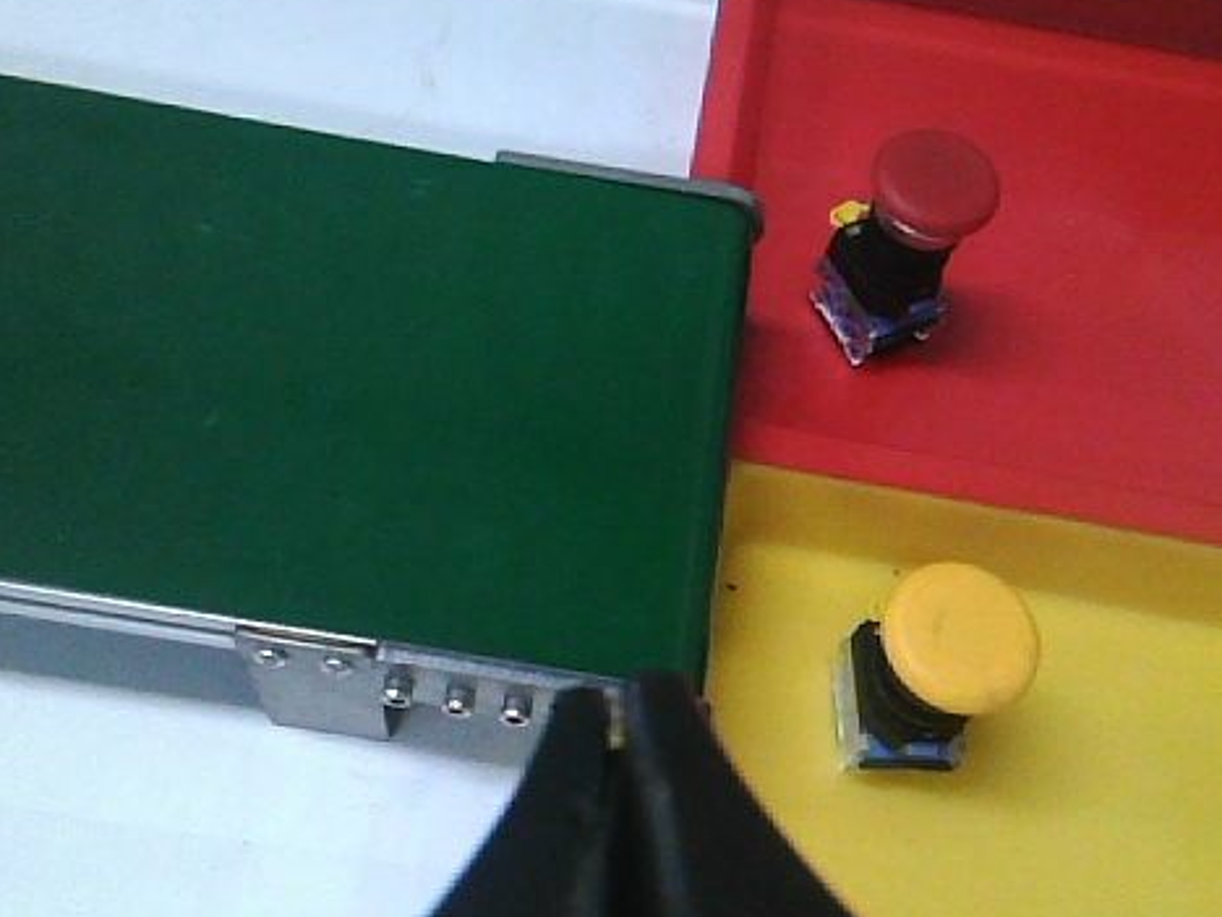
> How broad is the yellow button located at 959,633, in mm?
Approximately 36 millimeters.
